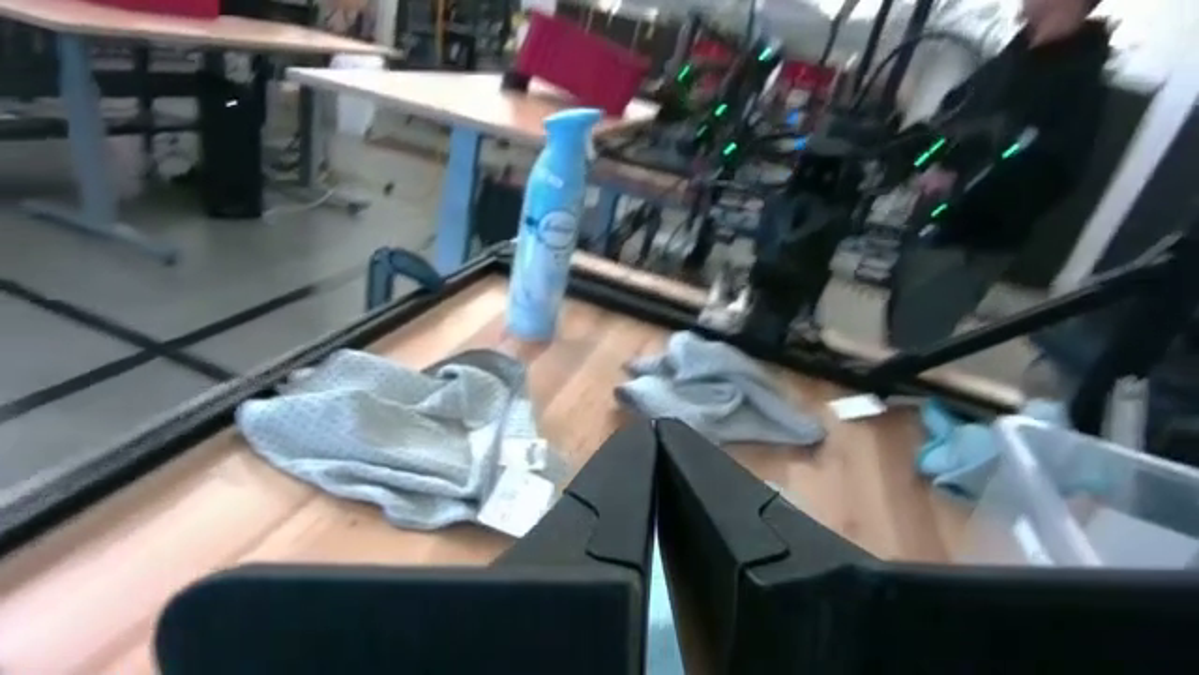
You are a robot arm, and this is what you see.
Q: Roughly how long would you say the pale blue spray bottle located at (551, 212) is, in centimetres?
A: 24.0cm
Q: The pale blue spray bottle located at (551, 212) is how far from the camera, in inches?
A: 23.9in
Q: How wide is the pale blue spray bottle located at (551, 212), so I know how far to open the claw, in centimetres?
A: 5.7cm
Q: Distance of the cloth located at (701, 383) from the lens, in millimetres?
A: 579mm
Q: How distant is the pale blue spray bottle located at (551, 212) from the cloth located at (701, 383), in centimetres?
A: 22.4cm
